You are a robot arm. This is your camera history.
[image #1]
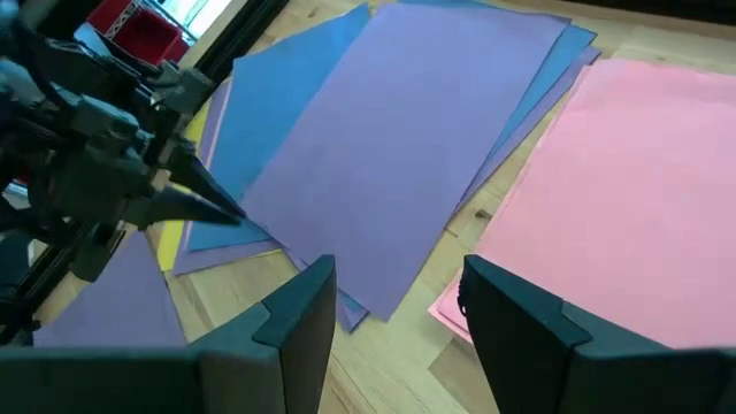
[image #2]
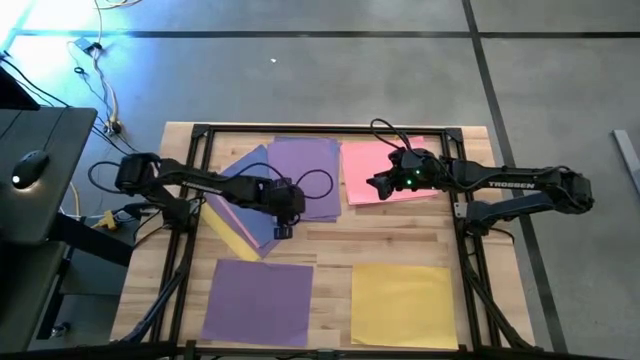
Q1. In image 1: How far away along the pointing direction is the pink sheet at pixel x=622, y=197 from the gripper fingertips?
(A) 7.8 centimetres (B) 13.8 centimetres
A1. B

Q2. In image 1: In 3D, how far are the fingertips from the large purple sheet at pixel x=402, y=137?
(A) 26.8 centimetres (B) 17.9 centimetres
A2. A

